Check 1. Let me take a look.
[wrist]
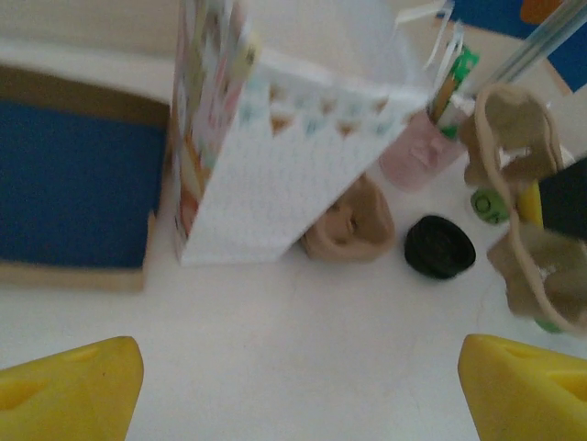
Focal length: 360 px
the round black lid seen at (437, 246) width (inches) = 3.3
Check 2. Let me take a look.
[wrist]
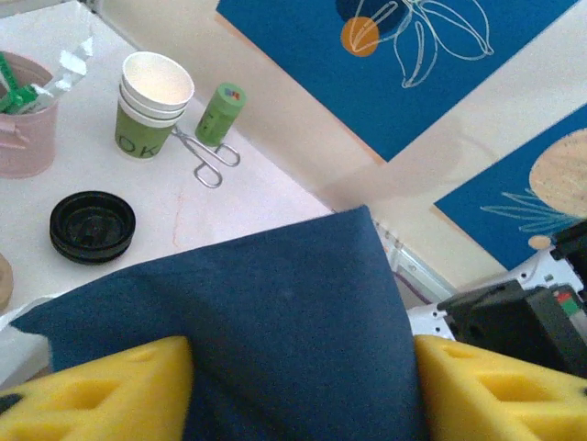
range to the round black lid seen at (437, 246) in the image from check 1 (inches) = 19.3
